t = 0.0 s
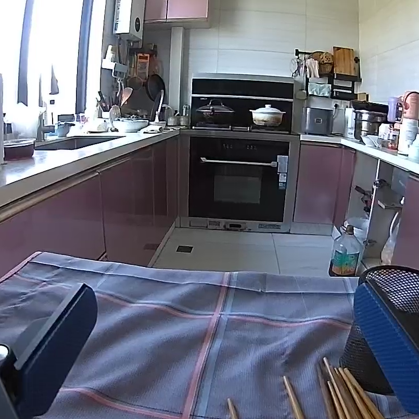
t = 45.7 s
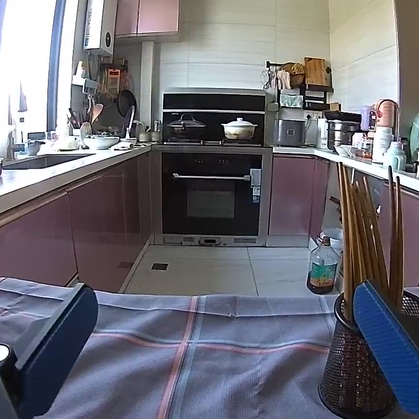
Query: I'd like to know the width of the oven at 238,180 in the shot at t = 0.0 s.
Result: About 0.82 metres.
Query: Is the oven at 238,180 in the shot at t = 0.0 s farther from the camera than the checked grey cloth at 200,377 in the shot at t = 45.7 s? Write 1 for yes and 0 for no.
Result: 1
